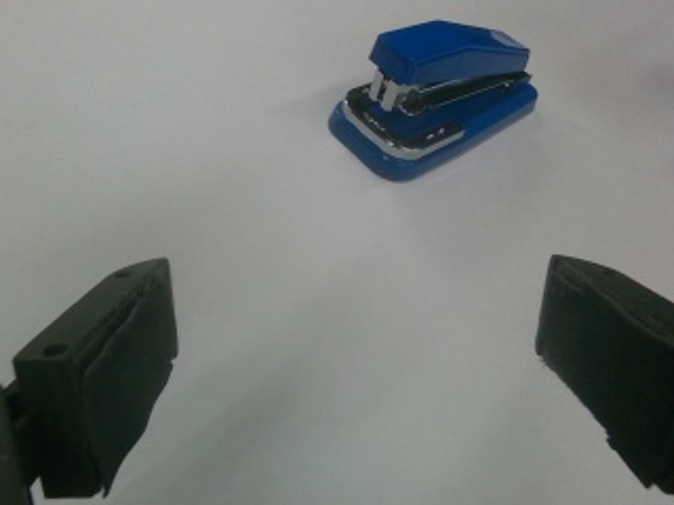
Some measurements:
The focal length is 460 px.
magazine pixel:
Not in view
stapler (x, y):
[434, 97]
